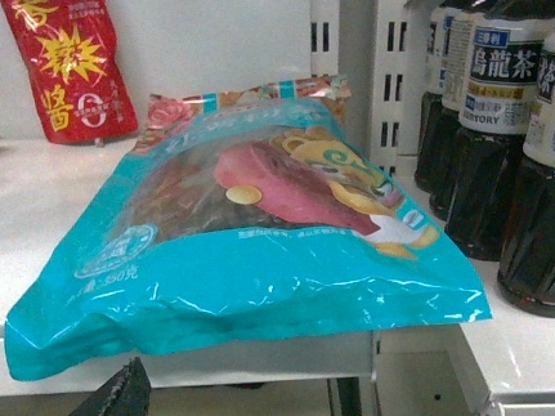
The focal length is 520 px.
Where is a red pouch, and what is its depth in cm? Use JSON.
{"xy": [62, 57], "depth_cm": 47.5}
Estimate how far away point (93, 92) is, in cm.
48.6
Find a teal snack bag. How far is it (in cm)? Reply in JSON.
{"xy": [250, 244], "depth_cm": 24.0}
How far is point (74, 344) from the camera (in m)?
0.217
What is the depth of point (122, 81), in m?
0.497
